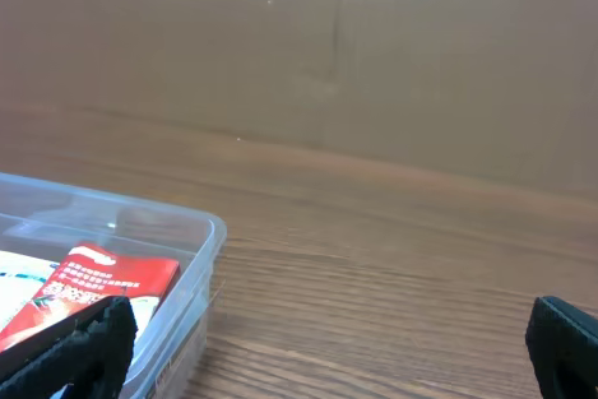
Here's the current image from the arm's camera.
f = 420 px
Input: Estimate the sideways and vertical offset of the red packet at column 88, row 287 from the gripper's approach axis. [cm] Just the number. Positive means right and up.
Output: [-14.3, -9.7]
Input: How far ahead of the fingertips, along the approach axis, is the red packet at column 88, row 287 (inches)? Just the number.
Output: 4.8
